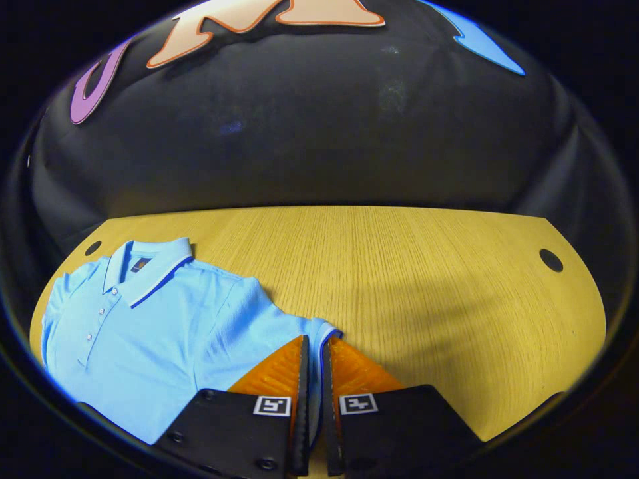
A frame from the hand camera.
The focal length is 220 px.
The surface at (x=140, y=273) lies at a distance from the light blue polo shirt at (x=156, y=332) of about 10.4 cm.
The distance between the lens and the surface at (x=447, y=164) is 26.0 cm.
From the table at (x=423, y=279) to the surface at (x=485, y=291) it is 7.0 cm.
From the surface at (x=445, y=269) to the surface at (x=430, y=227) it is 8.2 cm.
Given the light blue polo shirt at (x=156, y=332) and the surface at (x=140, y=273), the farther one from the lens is the surface at (x=140, y=273).
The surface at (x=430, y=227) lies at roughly 24.6 cm from the camera.
